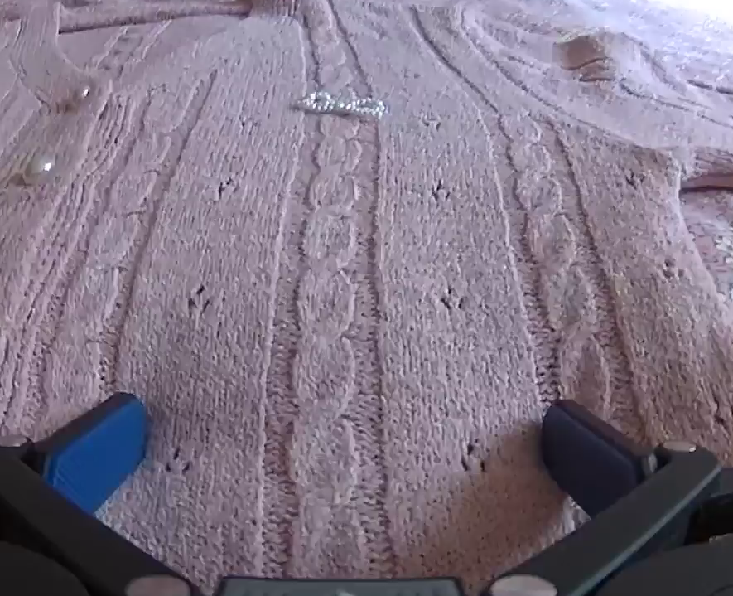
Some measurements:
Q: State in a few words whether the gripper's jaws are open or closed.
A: They are open
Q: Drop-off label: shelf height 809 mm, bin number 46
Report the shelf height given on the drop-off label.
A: 809 mm
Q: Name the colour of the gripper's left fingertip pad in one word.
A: Blue
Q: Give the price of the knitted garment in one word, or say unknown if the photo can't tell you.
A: Unknown
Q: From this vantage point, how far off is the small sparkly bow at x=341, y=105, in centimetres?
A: 23.6 cm
